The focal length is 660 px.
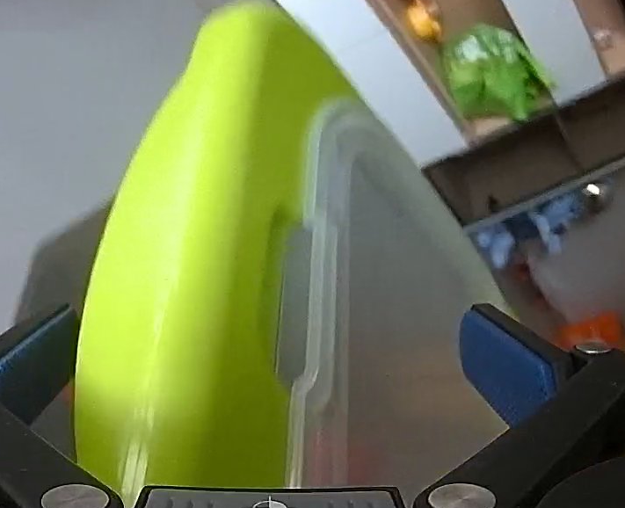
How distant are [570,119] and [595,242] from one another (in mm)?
797

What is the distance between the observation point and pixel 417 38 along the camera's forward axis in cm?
224.4

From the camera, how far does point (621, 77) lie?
2241mm

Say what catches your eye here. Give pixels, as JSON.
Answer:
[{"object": "green lid", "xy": [197, 275]}, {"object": "clear container", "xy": [381, 319]}]

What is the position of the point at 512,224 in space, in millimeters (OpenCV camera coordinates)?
(928, -118, 2969)

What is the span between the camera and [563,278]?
3.35m

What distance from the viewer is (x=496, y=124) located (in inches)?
96.01

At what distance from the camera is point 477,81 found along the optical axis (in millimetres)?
2289

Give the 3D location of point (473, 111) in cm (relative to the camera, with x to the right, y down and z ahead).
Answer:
(62.2, -53.2, 243.2)

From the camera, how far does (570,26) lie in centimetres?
208.3

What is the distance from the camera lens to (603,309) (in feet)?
11.81

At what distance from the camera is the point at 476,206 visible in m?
2.83
